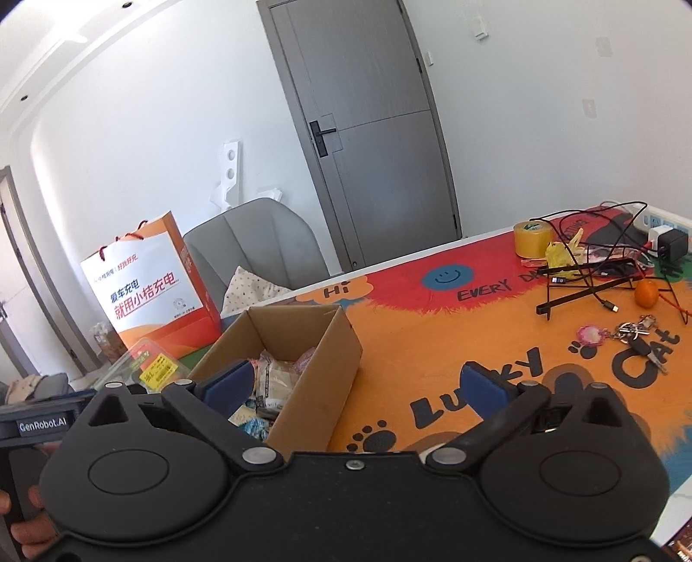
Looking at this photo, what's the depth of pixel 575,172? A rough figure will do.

31 in, roughly.

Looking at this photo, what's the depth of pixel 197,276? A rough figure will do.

24 in, roughly.

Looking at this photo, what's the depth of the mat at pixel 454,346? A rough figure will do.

16 in, roughly.

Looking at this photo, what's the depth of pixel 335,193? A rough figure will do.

78 in, roughly.

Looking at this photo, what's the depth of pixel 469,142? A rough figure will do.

60 in, roughly.

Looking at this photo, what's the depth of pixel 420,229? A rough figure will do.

84 in, roughly.

